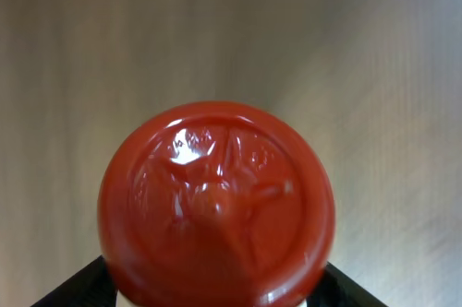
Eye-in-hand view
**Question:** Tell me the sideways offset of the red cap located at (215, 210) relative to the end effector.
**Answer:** 0.1 centimeters to the right

